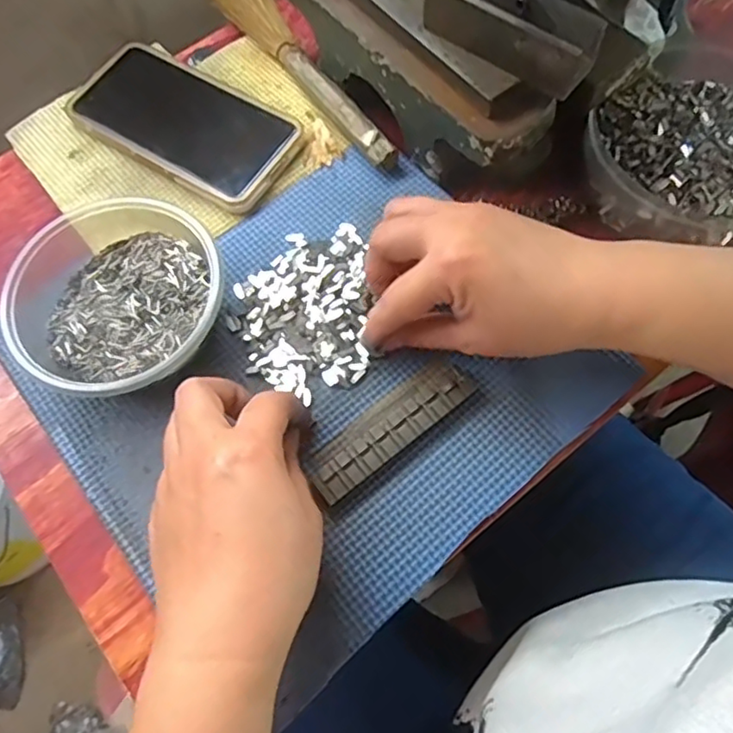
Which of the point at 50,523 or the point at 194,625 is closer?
the point at 194,625

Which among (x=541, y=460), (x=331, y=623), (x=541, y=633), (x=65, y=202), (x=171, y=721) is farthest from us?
(x=65, y=202)

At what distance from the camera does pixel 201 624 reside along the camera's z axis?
229mm

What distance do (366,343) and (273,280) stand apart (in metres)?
0.069

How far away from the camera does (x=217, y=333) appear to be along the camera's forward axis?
360 mm

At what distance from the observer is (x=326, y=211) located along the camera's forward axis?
0.391 metres

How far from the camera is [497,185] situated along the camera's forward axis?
0.406 m

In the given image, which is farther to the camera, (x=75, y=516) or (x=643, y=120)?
(x=643, y=120)

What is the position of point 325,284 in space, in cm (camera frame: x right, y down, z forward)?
(-2.4, -4.8, 36.2)

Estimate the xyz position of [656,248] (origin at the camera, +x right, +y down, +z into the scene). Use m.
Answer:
(0.138, -0.056, 0.293)

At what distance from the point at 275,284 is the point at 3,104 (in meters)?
0.401

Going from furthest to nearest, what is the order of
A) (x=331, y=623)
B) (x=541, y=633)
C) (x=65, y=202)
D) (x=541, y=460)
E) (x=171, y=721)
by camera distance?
(x=65, y=202) → (x=541, y=633) → (x=541, y=460) → (x=331, y=623) → (x=171, y=721)

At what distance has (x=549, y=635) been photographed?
1.175 feet

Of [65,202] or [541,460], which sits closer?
[541,460]

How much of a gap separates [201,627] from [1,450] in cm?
19.5

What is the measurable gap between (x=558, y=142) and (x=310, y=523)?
11.11 inches

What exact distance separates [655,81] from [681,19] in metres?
0.059

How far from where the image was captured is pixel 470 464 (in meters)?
0.330

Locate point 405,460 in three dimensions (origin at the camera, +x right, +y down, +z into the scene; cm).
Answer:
(2.1, 5.0, 32.9)

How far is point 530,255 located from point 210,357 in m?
0.186

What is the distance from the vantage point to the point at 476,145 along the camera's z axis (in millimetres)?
332

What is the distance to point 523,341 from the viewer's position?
0.968ft

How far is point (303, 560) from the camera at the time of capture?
251mm
